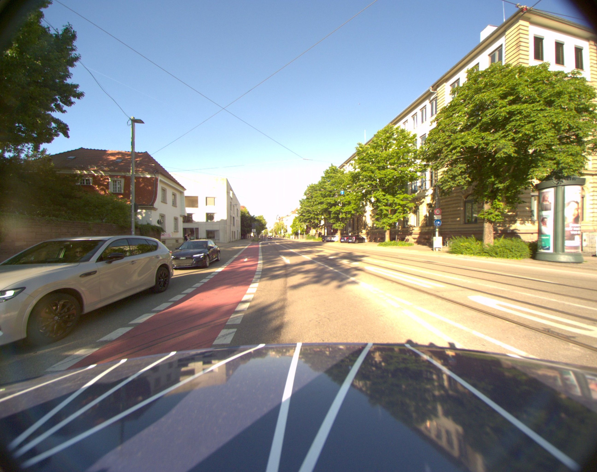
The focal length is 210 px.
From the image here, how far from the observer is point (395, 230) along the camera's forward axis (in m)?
33.3

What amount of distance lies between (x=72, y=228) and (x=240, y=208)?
197ft

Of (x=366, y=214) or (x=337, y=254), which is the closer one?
(x=337, y=254)

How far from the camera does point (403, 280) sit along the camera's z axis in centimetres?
741

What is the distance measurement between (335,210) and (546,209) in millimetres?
27435

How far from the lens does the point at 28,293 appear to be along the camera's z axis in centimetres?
299

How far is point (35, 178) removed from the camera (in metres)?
11.1

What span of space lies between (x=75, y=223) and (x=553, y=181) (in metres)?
25.8

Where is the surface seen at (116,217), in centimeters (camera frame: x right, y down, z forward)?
(-1262, -144, 1442)

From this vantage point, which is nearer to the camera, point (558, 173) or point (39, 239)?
point (39, 239)

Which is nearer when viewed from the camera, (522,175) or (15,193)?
(15,193)

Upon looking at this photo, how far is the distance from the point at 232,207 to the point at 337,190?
2733 centimetres

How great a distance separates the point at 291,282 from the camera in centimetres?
748

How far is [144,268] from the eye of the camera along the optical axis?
5.39 metres

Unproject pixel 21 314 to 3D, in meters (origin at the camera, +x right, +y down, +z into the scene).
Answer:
(-3.75, 1.03, 2.83)

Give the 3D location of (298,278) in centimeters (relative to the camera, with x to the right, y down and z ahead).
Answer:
(-3, 157, 812)

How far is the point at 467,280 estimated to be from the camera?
7.33 metres

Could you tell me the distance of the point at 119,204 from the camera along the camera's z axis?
47.2 ft

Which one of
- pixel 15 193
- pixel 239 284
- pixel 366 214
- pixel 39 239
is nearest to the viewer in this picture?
pixel 239 284

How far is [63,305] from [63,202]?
12.5 m

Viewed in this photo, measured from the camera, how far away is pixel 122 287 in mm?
4628

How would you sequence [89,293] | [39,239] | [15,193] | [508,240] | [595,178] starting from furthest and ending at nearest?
[595,178] → [508,240] → [15,193] → [39,239] → [89,293]

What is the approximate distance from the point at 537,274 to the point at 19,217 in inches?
941
